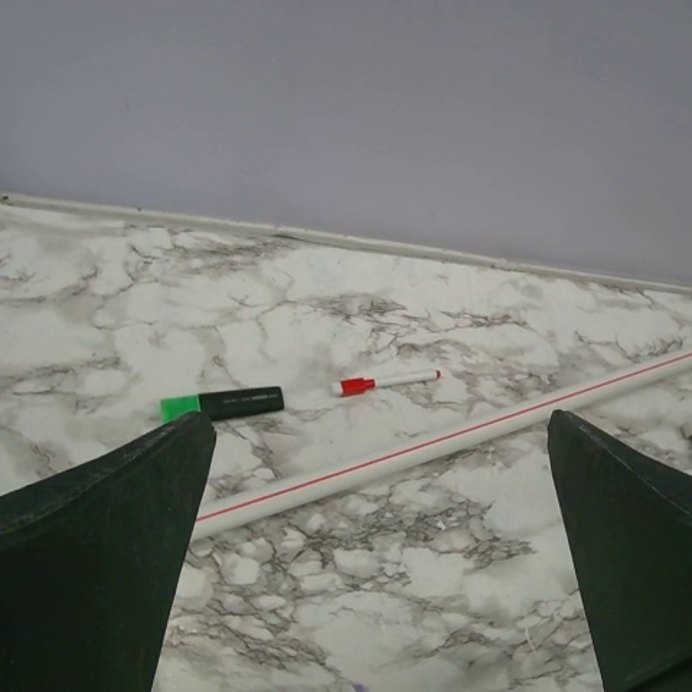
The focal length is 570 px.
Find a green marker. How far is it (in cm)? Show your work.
Position in the image: (221, 405)
Edges: (160, 412), (282, 400)
Size in pixels = √((282 - 160)² + (412 - 400)²) = 123 px
Physical size ≈ 10.4 cm
Distance = focal length × physical size / size in pixels = 570 × 10.4 / 123 = 48.2 cm
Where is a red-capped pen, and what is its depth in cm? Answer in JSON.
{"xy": [389, 381], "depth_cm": 56.1}
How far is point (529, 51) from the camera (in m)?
0.457
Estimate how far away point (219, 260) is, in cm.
58.8
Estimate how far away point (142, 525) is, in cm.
11.1
